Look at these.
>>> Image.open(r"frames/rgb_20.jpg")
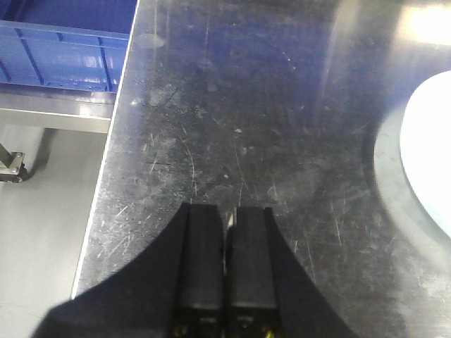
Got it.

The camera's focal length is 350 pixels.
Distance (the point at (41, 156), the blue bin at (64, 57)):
573 mm
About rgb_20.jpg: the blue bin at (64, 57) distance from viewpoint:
643 mm
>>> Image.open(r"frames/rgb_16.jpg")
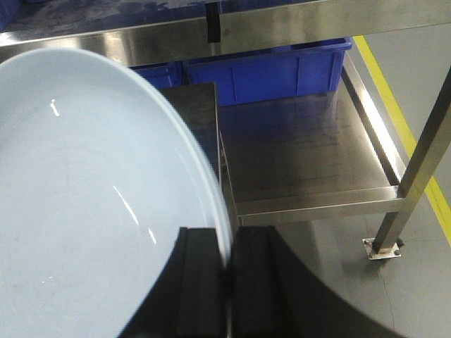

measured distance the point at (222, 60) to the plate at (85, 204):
880 mm
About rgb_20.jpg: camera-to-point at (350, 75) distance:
317 mm
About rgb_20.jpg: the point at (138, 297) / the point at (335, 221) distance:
204 mm
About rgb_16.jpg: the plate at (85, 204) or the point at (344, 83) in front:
The plate at (85, 204)
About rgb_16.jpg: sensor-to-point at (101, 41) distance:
477 mm
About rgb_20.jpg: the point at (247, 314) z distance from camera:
75 mm
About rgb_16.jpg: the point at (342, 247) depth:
1160 mm
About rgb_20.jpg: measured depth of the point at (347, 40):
340 mm
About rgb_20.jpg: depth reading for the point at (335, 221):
247 mm
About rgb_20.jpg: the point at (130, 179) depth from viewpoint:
248 mm
